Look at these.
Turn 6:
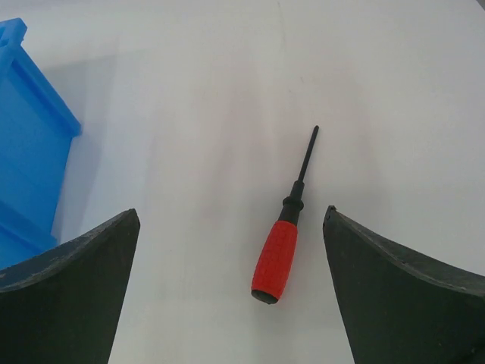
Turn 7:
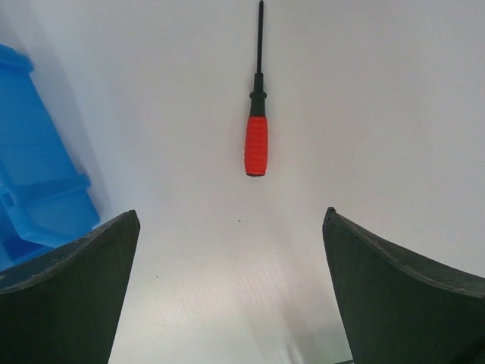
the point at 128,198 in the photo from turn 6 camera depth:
294 mm.
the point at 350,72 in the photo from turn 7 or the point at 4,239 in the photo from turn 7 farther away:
The point at 4,239 in the photo from turn 7.
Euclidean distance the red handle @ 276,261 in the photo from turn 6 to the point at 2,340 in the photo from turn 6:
176 mm.
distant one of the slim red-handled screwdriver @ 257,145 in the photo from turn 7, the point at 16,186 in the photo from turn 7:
The slim red-handled screwdriver @ 257,145 in the photo from turn 7.
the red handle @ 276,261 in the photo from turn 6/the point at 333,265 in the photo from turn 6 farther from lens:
The red handle @ 276,261 in the photo from turn 6.
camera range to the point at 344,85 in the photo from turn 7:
317 mm.
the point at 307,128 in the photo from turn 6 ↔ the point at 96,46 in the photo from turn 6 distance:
327 mm.
